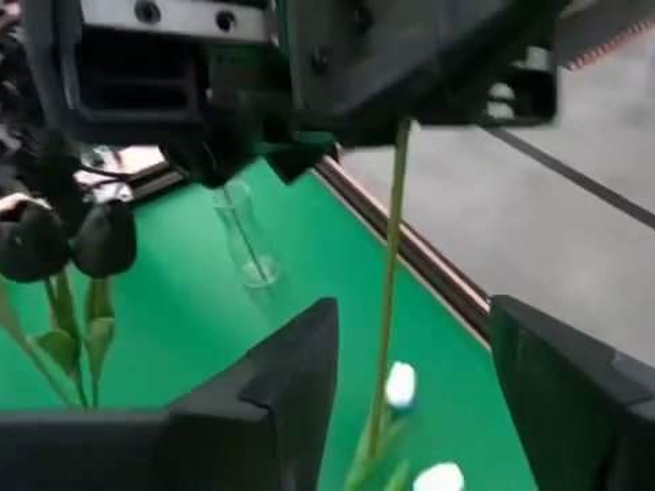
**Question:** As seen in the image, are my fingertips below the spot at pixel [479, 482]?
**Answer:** No.

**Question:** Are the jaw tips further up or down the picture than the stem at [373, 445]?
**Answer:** The jaw tips are further up in the picture.

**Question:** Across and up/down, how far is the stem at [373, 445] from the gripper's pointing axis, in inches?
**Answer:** The gripper should go 0.1 inches left and 11.0 inches down.

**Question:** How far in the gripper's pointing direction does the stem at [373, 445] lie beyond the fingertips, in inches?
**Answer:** About 9.4 inches, forward only.

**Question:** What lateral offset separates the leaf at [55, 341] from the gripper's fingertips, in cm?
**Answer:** Something like 22.1 centimeters left.

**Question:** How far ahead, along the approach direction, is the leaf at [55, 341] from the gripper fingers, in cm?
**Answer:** I'd say 15.8 centimeters.

